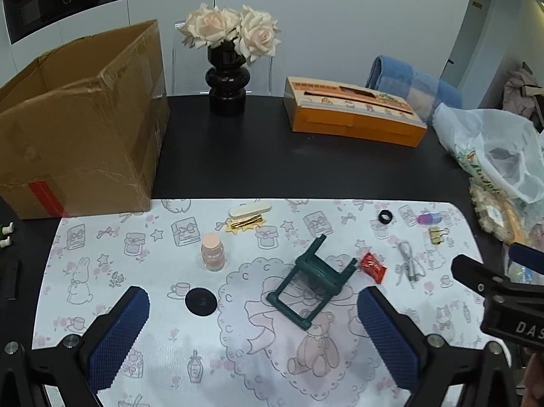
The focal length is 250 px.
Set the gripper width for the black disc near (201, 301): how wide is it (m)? 0.036m
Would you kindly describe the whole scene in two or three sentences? A dark table holds a white patterned mat scattered with small objects, including a dark green item shaped like a little stool, a red packet and a pinkish bottle. Behind the mat are a cardboard box, a dark vase of pale roses, an orange box, a blue and white checked cloth and a plastic bag. The black arms of a gripper with blue pads come in from the bottom of the view.
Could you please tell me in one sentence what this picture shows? A gripper with two blue-padded fingers reaches over a dark table, where small items lie on a white mat printed with cartoon drawings.
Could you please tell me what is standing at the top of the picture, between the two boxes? A dark vase of pale roses.
